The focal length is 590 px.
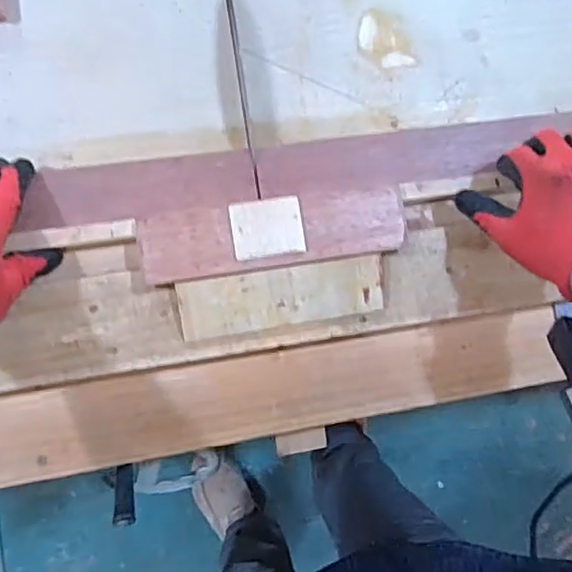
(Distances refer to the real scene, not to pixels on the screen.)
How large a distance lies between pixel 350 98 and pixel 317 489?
30.93 inches

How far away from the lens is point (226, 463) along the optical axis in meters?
1.294

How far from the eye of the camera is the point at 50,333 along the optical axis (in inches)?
19.92

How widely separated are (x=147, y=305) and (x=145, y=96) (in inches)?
7.98

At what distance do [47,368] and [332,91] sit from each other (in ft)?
1.171

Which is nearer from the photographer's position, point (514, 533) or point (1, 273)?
point (1, 273)

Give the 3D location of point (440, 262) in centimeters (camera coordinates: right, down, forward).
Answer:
(14.3, -2.2, 53.8)

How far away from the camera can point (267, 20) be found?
568 millimetres

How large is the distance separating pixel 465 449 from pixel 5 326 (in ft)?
3.742

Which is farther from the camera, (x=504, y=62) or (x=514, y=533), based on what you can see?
(x=514, y=533)

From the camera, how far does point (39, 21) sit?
1.815ft

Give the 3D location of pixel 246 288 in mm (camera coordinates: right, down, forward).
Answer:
(-33, 2, 506)

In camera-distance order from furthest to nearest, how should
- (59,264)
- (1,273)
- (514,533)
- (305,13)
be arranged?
(514,533), (305,13), (59,264), (1,273)

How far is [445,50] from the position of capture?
22.91 inches

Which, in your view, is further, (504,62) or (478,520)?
(478,520)

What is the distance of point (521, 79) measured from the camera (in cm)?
59.0

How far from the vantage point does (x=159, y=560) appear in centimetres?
132.1

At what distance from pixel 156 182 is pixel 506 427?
43.17 inches

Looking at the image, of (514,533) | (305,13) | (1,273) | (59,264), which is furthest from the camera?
(514,533)

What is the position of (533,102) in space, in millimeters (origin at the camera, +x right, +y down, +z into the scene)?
(256, -191, 591)

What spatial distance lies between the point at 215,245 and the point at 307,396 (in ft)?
0.578

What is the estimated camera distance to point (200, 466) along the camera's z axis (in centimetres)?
74.4

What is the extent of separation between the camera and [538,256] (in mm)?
452
